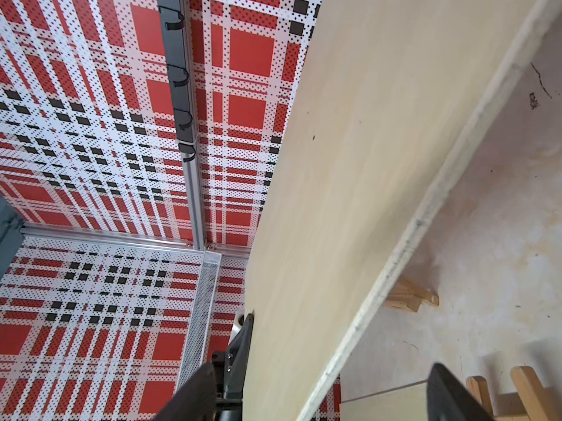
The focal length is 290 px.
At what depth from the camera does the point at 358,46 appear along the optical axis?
0.195 metres

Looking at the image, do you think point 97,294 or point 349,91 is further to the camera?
point 97,294

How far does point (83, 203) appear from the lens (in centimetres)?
84.4

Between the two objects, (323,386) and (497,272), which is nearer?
(323,386)

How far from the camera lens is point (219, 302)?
36.39 inches

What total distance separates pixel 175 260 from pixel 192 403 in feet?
3.083

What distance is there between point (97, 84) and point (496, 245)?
68.2 cm

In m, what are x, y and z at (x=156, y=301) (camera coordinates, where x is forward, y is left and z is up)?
(0.896, 0.356, -0.249)

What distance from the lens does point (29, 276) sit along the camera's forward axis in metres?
0.885

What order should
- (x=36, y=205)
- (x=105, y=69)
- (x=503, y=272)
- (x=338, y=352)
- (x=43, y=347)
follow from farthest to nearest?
(x=36, y=205) → (x=43, y=347) → (x=105, y=69) → (x=503, y=272) → (x=338, y=352)

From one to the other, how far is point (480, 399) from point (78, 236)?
1045mm

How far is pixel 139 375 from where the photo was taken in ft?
2.610

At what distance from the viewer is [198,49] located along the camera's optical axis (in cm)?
51.0

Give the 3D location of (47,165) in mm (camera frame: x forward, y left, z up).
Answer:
(738, 525, 95)

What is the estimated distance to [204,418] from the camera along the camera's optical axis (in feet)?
0.293

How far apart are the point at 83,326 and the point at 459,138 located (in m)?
0.995

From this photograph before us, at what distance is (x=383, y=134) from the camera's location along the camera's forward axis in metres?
0.137

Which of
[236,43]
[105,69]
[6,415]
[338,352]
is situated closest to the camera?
[338,352]

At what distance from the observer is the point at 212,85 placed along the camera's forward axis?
561 millimetres

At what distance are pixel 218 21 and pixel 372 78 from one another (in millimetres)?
399

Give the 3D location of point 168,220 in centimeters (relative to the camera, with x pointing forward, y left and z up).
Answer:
(89.4, 31.8, -2.7)

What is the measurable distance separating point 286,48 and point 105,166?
49.6cm

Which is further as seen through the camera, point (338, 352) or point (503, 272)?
point (503, 272)
